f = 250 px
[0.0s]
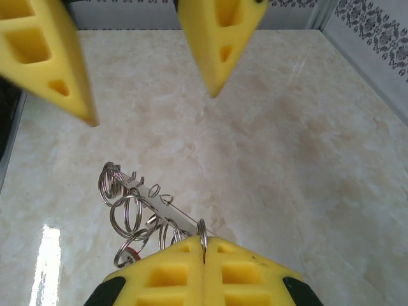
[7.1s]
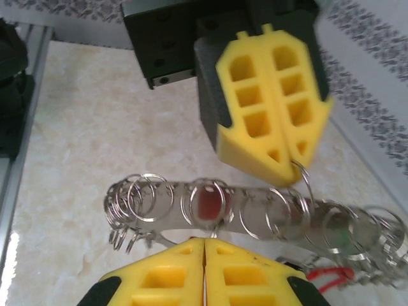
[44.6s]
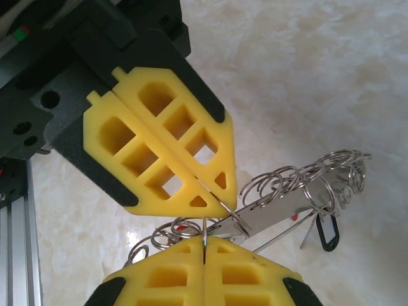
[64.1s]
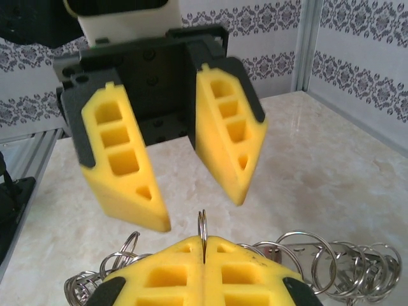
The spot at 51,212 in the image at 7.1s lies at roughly 13.3 inches from the camera.
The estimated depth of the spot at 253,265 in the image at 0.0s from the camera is 2.8 inches.
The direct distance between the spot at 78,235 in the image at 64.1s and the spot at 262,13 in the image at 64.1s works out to 26.4 inches.
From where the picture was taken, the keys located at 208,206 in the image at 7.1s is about 4.5 inches away.
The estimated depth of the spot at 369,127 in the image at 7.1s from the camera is 25.2 inches.
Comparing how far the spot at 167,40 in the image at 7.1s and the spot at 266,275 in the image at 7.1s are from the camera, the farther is the spot at 167,40 in the image at 7.1s.
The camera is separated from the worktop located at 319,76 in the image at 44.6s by 13.3 inches.
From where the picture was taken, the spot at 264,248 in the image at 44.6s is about 10.1 inches away.
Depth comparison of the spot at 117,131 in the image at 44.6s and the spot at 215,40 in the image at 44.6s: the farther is the spot at 215,40 in the image at 44.6s.
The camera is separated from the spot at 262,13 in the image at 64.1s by 26.0 inches.
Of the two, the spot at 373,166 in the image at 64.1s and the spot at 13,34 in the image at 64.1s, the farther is the spot at 373,166 in the image at 64.1s.
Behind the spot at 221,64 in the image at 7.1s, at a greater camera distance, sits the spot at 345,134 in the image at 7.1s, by 22.8 inches.
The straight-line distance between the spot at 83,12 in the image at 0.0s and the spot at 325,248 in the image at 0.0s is 27.5 inches.
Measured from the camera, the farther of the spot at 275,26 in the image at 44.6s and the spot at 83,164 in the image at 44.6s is the spot at 275,26 in the image at 44.6s.
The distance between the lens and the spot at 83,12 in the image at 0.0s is 23.3 inches.
